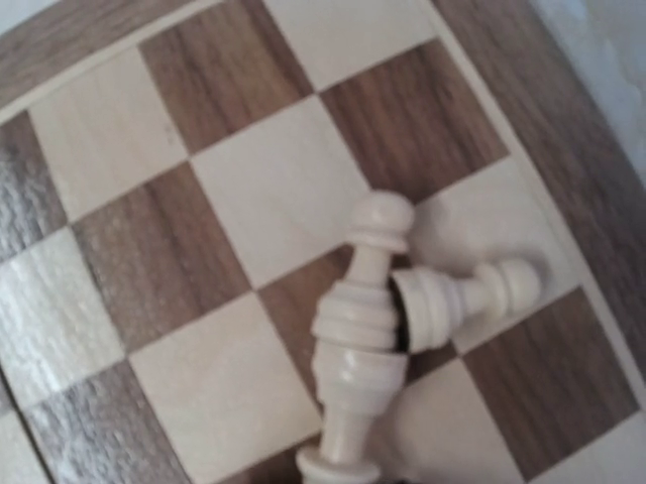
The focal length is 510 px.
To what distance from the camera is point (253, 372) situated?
9.9 centimetres

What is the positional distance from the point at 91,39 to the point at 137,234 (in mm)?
48

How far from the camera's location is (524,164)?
103 millimetres

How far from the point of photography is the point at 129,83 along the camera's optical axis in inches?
4.21

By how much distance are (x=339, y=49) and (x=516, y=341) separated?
0.07 metres

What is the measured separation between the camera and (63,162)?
0.345ft

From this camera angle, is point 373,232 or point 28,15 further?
point 28,15

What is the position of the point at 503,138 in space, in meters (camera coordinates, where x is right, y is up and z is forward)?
(0.039, 0.022, 0.104)

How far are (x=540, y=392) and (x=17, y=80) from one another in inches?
5.32

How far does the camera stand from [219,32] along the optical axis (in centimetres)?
10.8

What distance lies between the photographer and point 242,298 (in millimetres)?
101

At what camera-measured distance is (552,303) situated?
99 mm

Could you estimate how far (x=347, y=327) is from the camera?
85mm

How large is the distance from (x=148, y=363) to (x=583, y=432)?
9.0 cm

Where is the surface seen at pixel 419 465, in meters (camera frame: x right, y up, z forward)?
(0.020, -0.044, 0.096)

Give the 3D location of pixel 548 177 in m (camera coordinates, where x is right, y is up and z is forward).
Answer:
(0.048, 0.014, 0.103)

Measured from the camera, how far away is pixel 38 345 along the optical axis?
0.10m

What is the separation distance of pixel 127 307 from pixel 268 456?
0.136 ft

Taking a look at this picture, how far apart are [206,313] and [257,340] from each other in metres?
0.01
